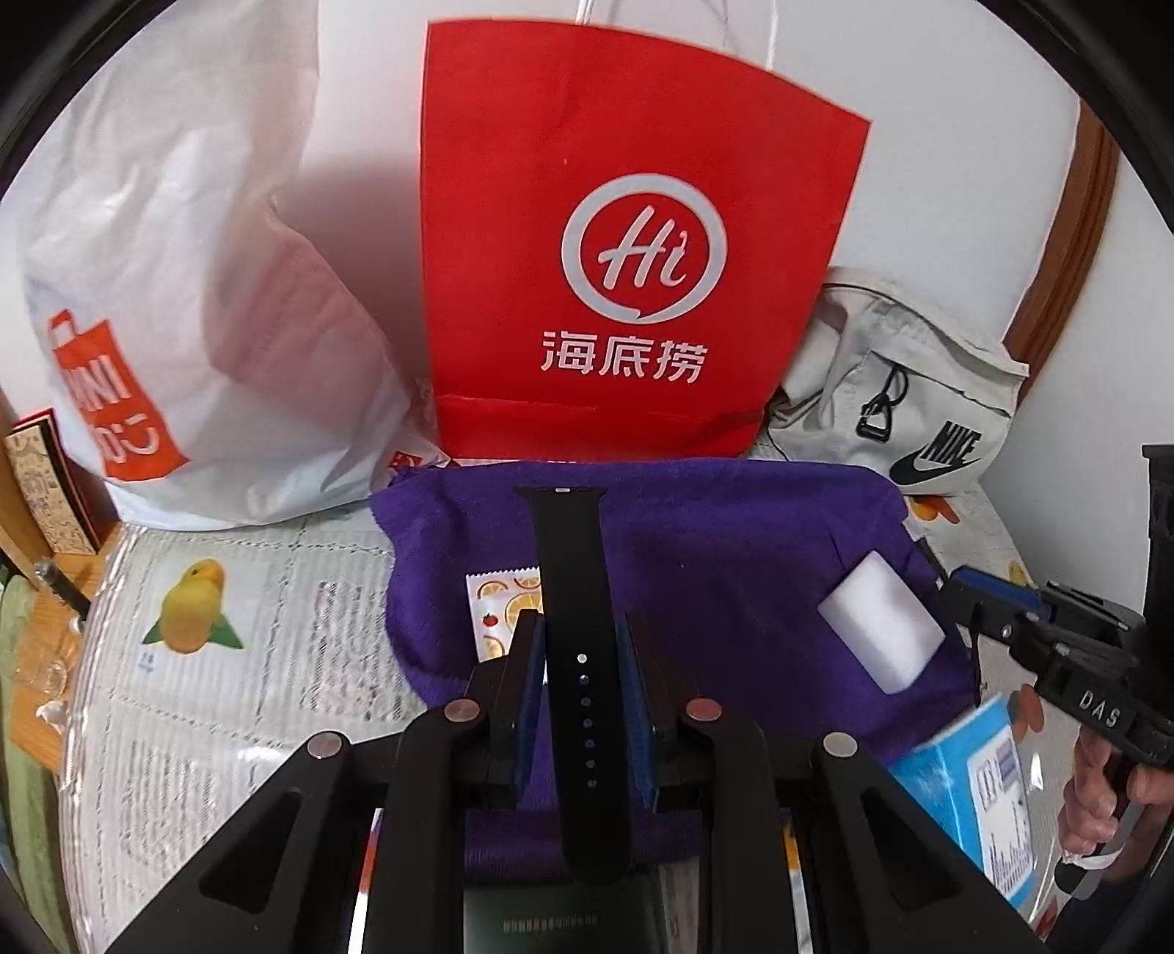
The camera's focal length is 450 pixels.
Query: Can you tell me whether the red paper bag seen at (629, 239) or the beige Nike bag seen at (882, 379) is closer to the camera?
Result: the red paper bag
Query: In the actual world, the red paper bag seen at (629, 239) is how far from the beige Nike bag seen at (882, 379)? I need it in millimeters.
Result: ~227 mm
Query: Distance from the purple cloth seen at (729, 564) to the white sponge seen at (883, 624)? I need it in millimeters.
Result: ~108 mm
